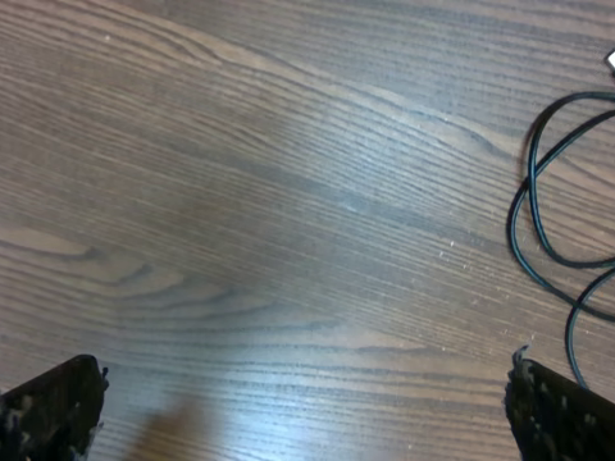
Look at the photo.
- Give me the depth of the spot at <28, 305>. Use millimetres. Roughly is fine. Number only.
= 294
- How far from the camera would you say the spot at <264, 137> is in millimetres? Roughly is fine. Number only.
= 285
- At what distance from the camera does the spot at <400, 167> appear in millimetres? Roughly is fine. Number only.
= 292
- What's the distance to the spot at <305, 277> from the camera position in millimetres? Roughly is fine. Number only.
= 300
